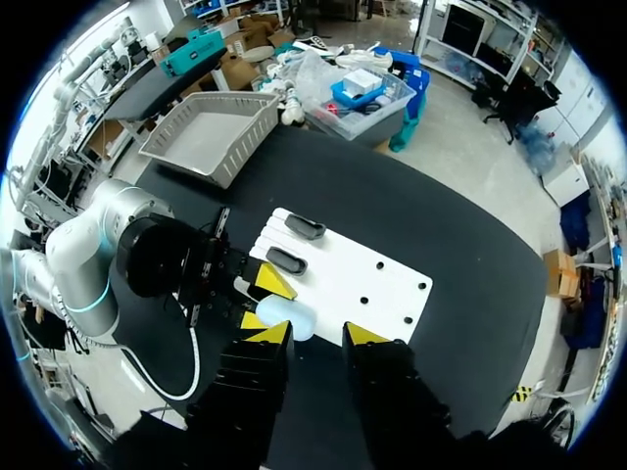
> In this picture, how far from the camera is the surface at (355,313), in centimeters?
Looks like 30.1 centimeters.
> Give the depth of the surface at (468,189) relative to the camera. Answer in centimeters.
Estimated at 121.1 centimeters.
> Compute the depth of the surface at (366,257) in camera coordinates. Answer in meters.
I'd say 0.325 meters.
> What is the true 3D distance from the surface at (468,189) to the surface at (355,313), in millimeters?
roughly 1506 millimeters
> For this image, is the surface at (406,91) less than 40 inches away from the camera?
Yes
